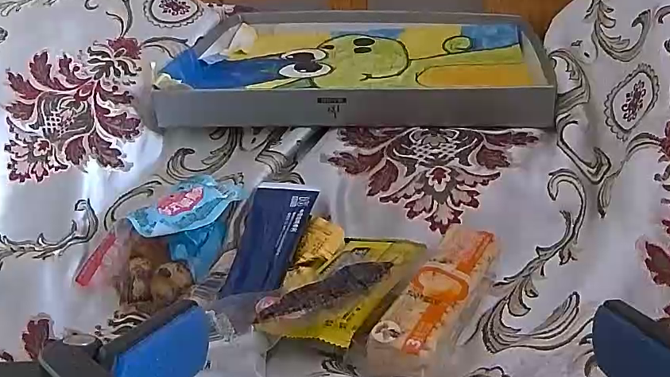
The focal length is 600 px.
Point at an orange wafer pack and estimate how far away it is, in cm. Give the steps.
Position in the image: (442, 291)
Opposite edges: (404, 289), (463, 324)
Apparent size = √((463 − 404)² + (324 − 289)²) = 69 px
Actual size ≈ 3.7 cm
Distance = focal length × actual size / apparent size = 600 × 3.7 / 69 = 32.2 cm
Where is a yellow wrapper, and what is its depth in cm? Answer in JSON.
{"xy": [350, 315], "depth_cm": 30.0}
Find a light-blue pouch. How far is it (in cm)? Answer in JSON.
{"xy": [183, 211], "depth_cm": 39.2}
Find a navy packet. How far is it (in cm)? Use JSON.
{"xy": [275, 243], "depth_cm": 36.6}
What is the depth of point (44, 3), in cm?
54.7
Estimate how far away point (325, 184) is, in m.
0.440
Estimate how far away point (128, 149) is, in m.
0.487
